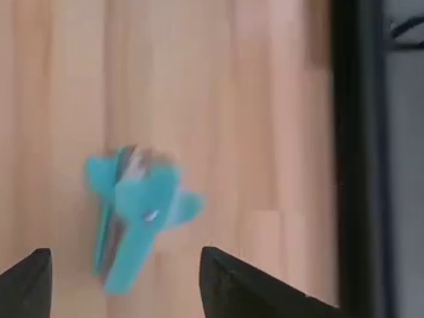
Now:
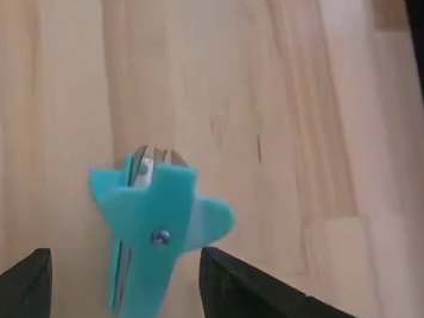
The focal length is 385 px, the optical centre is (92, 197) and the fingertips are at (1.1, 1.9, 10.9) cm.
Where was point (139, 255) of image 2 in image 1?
[130, 230]
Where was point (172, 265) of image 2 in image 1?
[152, 239]
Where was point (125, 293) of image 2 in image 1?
[115, 258]
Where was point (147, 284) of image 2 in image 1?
[133, 252]
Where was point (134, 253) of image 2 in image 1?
[127, 229]
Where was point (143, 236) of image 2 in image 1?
[134, 216]
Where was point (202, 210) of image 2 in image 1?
[180, 199]
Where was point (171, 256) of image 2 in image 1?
[153, 233]
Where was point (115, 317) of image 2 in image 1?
[102, 277]
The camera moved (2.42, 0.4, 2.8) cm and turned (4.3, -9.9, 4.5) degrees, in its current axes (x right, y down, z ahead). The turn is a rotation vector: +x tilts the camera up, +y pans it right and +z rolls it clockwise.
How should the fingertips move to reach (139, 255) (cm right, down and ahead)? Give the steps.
In image 1: (130, 230)
Lens distortion: small
With the camera's turn undone = (130, 230) rotated by (-4.3, 9.9, -4.5) degrees = (203, 255)
Shift in x = 203 − 139 = 64 px
Pixels from centre = 203 − 92 = 111 px
Depth = (focal length × move right − pixels from centre × move ahead) ÷ shift = (385 × 2.42 − 111 × 2.8) ÷ 64 = (931.7 − 310.8) ÷ 64 = 620.9 ÷ 64 = 9.7 cm
Right of the camera = (x − centre x) × depth ÷ focal length = (139 − 92) × 9.7 ÷ 385 = 1.2 cm
Down from the camera = (y − centre y) × depth ÷ focal length = (255 − 197) × 9.7 ÷ 385 = 1.5 cm
Offset = (right, down, depth) − fingertips = (1.2, 1.5, 9.7) − (1.1, 1.9, 10.9) = (0.1, -0.4, -1.2) cm
Between the fingers? yes
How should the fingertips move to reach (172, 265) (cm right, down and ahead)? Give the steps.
In image 1: (152, 239)
Lens distortion: small
With the camera's turn undone = (152, 239) rotated by (-4.3, 9.9, -4.5) degrees = (228, 263)
Shift in x = 228 − 172 = 56 px
Pixels from centre = 228 − 92 = 136 px
Depth = (focal length × move right − pixels from centre × move ahead) ÷ shift = (385 × 2.42 − 136 × 2.8) ÷ 56 = (931.7 − 380.8) ÷ 56 = 550.9 ÷ 56 = 9.8 cm
Right of the camera = (x − centre x) × depth ÷ focal length = (172 − 92) × 9.8 ÷ 385 = 2.0 cm
Down from the camera = (y − centre y) × depth ÷ focal length = (265 − 197) × 9.8 ÷ 385 = 1.7 cm
Offset = (right, down, depth) − fingertips = (2.0, 1.7, 9.8) − (1.1, 1.9, 10.9) = (0.9, -0.2, -1.1) cm
Between the fingers? yes
